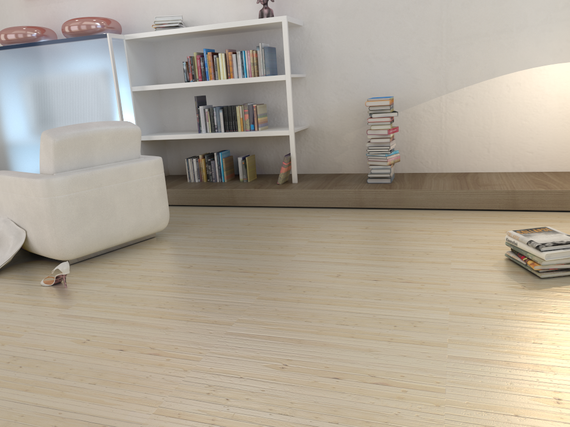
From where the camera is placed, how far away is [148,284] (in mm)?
2708

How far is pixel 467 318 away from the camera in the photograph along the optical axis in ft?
6.84

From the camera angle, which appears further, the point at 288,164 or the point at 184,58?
the point at 184,58

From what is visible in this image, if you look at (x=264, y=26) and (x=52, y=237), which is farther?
(x=264, y=26)

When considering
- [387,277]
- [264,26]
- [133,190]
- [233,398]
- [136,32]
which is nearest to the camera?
[233,398]

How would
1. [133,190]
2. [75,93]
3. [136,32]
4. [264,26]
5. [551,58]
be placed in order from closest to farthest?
1. [133,190]
2. [551,58]
3. [264,26]
4. [75,93]
5. [136,32]

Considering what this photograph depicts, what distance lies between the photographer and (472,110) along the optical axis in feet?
13.7

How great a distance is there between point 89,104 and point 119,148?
1.59 meters

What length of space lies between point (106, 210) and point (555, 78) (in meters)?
3.54

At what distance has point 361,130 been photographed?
4524 millimetres

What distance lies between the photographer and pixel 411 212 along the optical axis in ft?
12.4

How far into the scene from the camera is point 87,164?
124 inches

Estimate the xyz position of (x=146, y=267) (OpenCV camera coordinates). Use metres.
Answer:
(-0.83, 0.33, 2.97)

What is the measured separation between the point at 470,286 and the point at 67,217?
2295 millimetres

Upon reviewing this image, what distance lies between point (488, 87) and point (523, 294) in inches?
94.1

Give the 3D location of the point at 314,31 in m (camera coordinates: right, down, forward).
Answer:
(0.27, -1.63, 4.43)

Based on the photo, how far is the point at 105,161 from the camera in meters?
3.25

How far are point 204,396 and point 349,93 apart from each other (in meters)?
3.39

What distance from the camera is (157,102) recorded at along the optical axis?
507 cm

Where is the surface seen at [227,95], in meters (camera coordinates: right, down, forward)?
(-0.57, -1.16, 4.85)

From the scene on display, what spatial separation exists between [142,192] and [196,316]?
4.43 feet

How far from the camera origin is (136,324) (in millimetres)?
2242

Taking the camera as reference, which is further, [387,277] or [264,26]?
[264,26]
